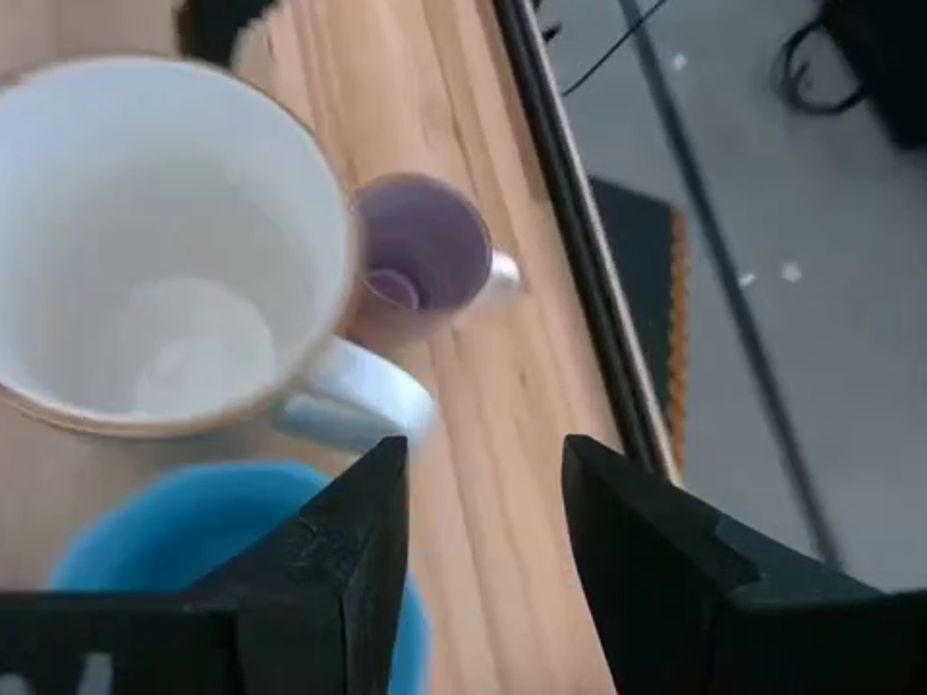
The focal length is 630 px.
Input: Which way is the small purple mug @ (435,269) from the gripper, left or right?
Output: Left, that's it.
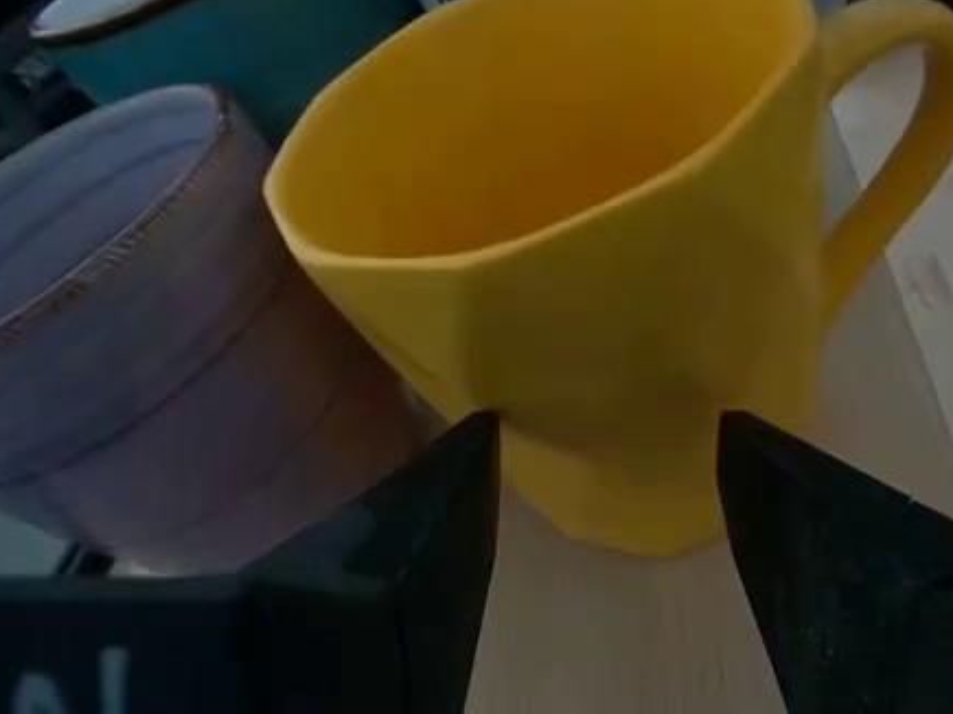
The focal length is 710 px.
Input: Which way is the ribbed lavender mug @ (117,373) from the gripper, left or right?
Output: Left, that's it.
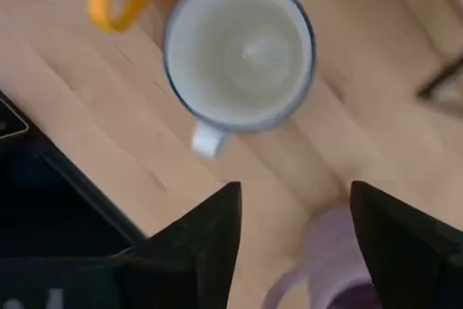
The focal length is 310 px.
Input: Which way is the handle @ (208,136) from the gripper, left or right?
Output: Left, that's it.
